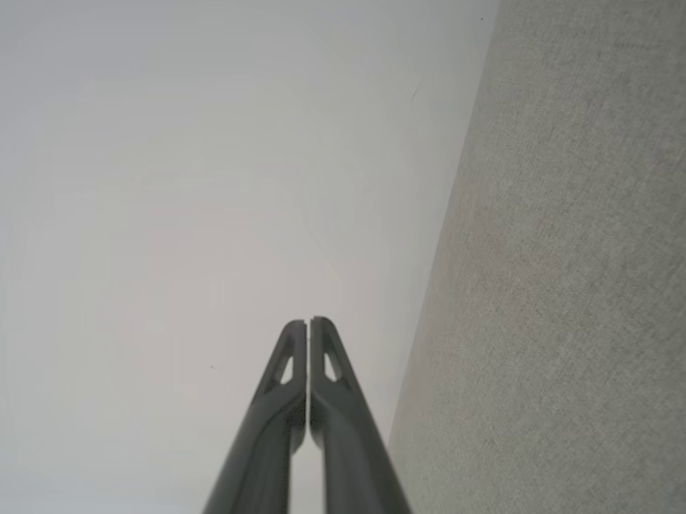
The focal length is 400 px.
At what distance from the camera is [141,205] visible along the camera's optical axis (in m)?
0.576

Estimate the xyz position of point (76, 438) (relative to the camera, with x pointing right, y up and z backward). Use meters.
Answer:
(-0.587, -0.404, -0.816)

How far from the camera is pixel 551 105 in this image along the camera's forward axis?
0.242 metres

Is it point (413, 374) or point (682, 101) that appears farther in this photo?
point (413, 374)

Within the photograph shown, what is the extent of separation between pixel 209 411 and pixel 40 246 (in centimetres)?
44.4

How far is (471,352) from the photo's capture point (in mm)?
331

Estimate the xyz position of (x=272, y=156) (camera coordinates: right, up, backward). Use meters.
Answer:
(-0.100, 0.142, -0.561)

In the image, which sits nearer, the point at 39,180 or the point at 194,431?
the point at 39,180

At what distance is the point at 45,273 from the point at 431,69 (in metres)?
0.663

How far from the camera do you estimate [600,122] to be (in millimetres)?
203

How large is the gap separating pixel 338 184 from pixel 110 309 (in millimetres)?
446

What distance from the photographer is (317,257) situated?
0.646 meters

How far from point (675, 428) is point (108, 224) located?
0.655 m

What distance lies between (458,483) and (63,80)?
0.639m

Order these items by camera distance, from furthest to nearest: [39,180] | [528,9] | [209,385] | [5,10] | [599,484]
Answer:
[209,385] > [39,180] > [5,10] > [528,9] > [599,484]

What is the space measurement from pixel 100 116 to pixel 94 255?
0.734 ft

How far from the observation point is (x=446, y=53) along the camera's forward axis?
0.513 meters

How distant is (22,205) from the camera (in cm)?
55.2

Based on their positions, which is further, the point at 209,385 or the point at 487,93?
the point at 209,385

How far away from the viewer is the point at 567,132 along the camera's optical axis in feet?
0.745

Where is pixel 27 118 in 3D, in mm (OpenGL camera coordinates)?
(-430, 189, -497)

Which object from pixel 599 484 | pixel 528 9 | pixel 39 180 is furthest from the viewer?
pixel 39 180

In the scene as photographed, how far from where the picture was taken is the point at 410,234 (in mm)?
636
